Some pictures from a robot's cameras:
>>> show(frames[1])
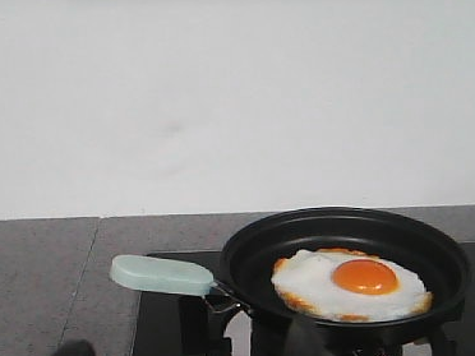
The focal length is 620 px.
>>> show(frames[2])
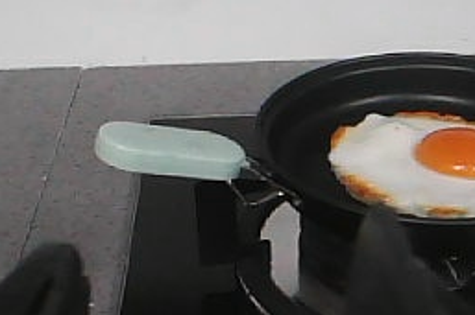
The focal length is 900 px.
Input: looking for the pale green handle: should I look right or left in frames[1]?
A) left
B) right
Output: A
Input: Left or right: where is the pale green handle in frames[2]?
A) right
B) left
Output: B
